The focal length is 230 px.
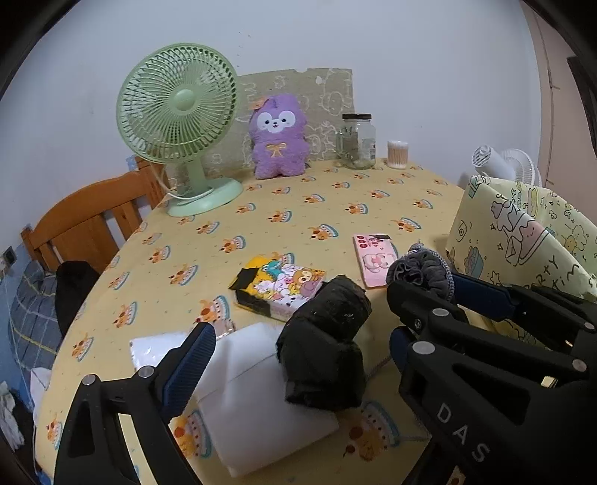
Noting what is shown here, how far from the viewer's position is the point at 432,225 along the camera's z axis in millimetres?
283

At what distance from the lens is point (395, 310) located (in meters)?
0.119

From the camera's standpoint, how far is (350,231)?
0.952ft

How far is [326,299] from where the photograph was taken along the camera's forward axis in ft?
0.427

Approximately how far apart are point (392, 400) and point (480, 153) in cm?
77.8

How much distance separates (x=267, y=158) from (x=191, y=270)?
0.341 meters

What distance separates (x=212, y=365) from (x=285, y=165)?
465 millimetres

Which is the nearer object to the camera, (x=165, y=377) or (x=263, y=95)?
(x=165, y=377)

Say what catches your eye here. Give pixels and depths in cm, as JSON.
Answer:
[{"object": "white packet", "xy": [153, 347], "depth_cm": 14.8}, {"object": "pouch", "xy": [422, 269], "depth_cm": 11.9}]

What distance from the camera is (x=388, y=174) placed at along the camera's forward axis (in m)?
0.483

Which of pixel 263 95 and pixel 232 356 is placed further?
pixel 263 95

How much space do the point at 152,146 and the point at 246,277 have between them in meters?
0.281

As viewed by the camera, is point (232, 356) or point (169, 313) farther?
point (169, 313)

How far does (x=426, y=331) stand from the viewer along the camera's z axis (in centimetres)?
7.2

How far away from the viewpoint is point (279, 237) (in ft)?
0.966

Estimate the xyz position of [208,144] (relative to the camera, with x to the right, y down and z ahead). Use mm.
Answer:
(-163, -204, 345)

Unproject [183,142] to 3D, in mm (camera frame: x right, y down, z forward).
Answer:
(-190, -191, 300)

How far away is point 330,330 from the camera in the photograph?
11.8cm
